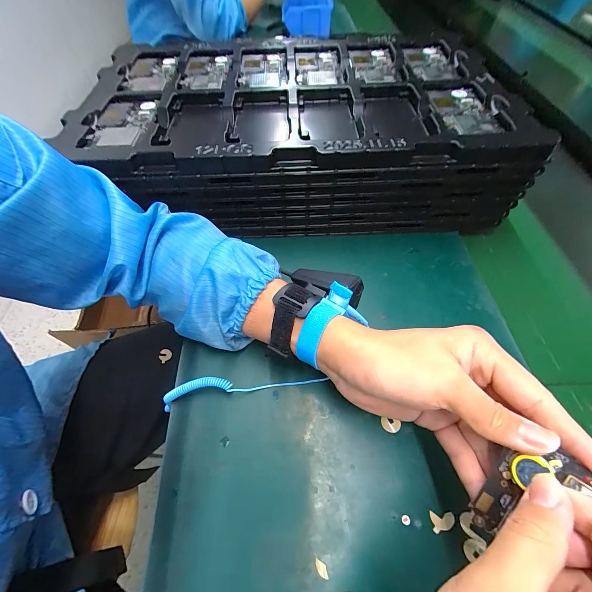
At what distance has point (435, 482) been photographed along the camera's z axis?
9.28 inches

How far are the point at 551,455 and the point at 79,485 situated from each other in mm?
529

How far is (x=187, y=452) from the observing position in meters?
0.249

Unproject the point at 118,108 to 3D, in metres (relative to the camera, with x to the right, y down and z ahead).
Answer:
(-0.229, -0.241, 0.360)

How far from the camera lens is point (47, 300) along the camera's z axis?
0.853 ft

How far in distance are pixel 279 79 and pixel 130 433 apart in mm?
575

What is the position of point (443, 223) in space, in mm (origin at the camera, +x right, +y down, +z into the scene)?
(201, -99, 381)

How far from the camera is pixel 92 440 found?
39.2 centimetres

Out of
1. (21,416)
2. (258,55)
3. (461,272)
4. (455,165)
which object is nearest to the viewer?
(21,416)

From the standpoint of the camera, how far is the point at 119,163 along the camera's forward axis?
29.8cm

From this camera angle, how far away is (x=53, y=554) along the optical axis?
0.322 meters

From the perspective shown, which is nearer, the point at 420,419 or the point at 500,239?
the point at 420,419

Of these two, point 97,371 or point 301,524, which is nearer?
point 301,524

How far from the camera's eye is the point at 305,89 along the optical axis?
0.400 m

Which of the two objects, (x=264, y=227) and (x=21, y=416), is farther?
(x=264, y=227)

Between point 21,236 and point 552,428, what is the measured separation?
37.2 centimetres

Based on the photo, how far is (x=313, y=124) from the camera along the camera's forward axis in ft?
1.248

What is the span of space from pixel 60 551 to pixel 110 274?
0.341 m

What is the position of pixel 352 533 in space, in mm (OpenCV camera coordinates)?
(44, 186, 219)

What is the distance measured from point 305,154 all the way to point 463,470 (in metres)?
0.319

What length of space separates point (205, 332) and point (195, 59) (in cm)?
42.9

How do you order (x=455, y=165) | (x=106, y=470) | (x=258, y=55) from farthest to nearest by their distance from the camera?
(x=258, y=55) → (x=106, y=470) → (x=455, y=165)

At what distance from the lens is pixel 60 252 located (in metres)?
0.234
